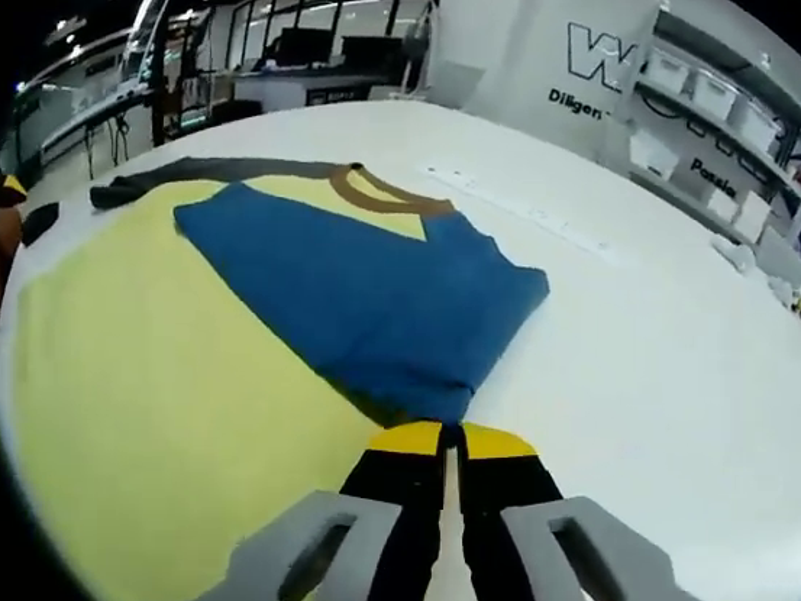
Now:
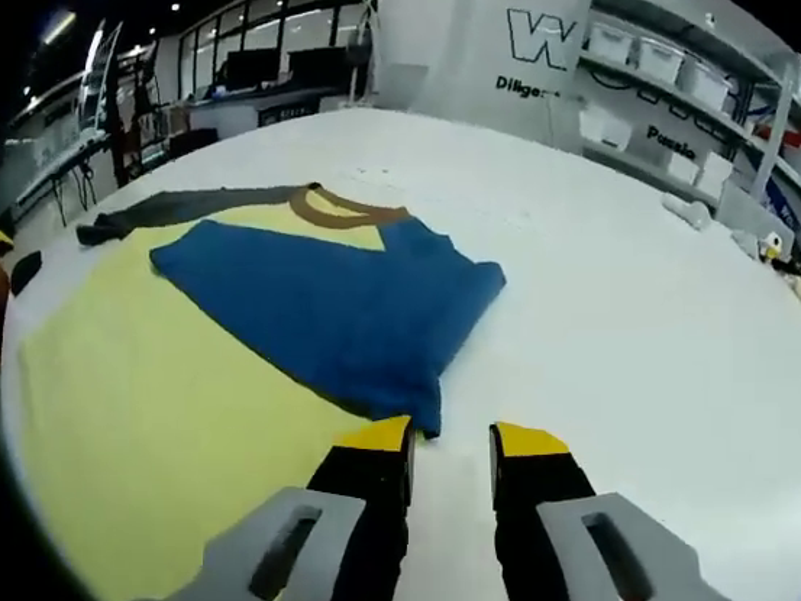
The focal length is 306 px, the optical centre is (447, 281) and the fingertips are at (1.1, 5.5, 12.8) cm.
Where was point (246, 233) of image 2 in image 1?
[280, 204]
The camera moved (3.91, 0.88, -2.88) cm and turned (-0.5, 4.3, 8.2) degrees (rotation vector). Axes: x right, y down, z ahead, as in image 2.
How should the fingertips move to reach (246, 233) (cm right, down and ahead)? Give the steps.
Same point in image 1: (280, 204)
Lens distortion: too large to triangulate
Estimated depth ≈ 23.7 cm
Right of the camera ≈ -18.5 cm
Down from the camera ≈ -4.4 cm
Offset = (right, down, depth) - fingertips = (-18.5, -4.4, 23.7) - (1.1, 5.5, 12.8) = (-19.6, -9.9, 10.9) cm
Would the fingertips close on that exact spot? no
